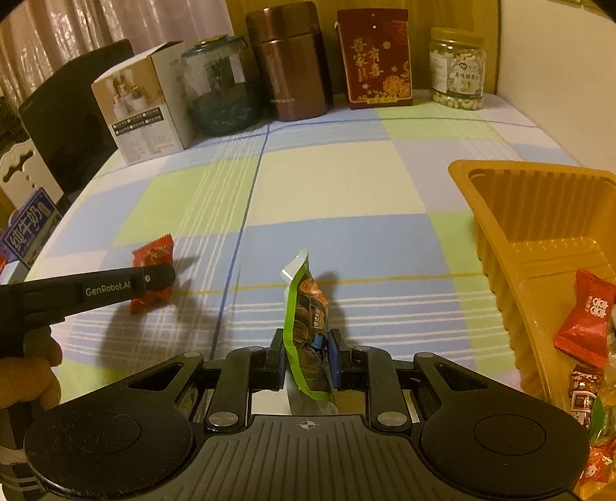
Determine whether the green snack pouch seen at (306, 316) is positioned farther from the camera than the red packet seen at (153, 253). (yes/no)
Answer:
No
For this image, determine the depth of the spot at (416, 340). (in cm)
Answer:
Approximately 17.0 centimetres
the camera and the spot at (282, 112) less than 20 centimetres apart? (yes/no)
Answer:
No
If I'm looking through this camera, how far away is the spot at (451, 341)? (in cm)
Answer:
Approximately 16.4 centimetres
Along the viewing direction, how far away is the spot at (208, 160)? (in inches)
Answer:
Approximately 14.9 inches
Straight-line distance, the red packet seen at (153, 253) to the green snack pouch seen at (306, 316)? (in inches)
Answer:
Approximately 6.4 inches
